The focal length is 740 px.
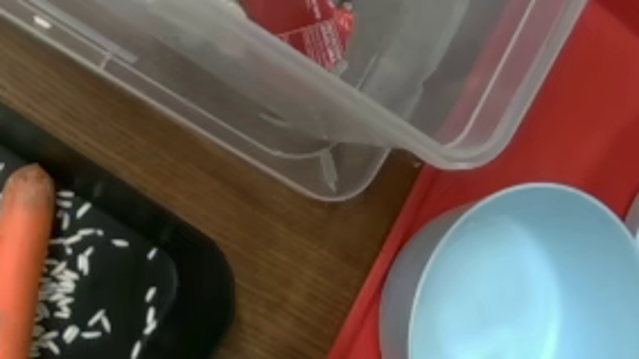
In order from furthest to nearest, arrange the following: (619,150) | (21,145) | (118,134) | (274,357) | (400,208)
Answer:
(619,150) → (400,208) → (274,357) → (118,134) → (21,145)

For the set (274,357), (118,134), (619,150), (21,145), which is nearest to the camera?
(21,145)

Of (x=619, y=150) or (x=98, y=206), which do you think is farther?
(x=619, y=150)

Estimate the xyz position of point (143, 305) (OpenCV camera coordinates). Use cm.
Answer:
(-6.8, 4.8, 27.7)

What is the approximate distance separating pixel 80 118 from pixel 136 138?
23 mm

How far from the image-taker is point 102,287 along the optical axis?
0.271 m

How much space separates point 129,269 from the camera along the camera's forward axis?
0.275 metres

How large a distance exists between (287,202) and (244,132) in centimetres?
3.5

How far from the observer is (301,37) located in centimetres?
25.4

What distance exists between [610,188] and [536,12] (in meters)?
0.165

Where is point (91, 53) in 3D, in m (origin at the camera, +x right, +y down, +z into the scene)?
(-0.086, -0.047, 0.268)

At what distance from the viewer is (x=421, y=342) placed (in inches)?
12.82

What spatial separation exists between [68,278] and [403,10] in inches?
7.07

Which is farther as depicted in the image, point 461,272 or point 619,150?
point 619,150

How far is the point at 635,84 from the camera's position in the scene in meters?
0.380

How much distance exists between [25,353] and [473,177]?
0.204 m

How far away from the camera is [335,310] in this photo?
315mm

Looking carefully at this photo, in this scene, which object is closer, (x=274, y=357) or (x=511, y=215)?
(x=274, y=357)

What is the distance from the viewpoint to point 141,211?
0.840ft

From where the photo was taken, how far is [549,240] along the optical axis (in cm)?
33.9

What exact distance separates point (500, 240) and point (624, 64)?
11.6cm

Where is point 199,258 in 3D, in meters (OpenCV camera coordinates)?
(-0.043, 0.028, 0.260)

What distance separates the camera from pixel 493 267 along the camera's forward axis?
341 millimetres
